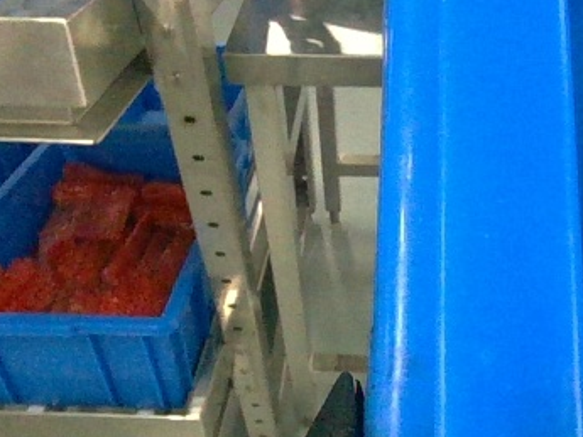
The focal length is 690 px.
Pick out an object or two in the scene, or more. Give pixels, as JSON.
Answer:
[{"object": "small steel bench", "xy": [316, 9]}, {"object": "smaller blue box", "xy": [65, 324]}]

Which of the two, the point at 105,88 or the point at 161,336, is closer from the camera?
the point at 105,88

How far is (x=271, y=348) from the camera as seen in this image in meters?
1.00

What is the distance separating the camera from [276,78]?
753 mm

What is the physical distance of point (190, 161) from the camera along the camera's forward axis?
0.77 meters

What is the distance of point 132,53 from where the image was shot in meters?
0.64

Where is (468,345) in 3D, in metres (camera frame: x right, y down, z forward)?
(0.018, 0.013, 0.066)

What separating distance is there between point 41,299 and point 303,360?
377 millimetres

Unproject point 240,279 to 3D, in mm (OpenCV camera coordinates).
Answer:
(-61, 76, 870)

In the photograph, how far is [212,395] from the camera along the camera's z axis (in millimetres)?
906

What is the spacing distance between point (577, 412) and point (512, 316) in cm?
1.1

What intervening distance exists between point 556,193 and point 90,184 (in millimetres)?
1118

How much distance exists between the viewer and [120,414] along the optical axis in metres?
0.88

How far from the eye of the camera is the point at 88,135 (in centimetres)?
57.6

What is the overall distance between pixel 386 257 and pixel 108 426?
0.87 m

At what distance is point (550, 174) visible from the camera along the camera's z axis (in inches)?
2.71

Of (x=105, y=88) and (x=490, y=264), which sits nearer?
(x=490, y=264)

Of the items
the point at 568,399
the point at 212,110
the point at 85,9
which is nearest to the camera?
the point at 568,399
